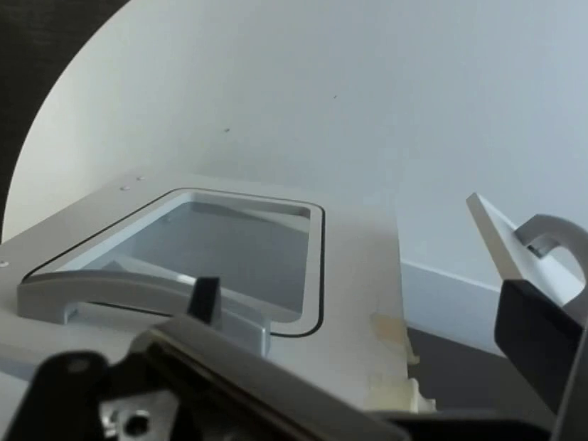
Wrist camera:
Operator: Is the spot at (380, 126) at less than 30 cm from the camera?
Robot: No
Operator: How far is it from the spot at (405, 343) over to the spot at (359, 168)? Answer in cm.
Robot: 29.6 cm
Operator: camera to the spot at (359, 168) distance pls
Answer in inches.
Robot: 21.0 in
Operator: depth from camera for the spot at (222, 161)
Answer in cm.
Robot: 56.0 cm
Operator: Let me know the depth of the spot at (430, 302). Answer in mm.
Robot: 489 mm
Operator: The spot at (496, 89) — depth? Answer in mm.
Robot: 488 mm
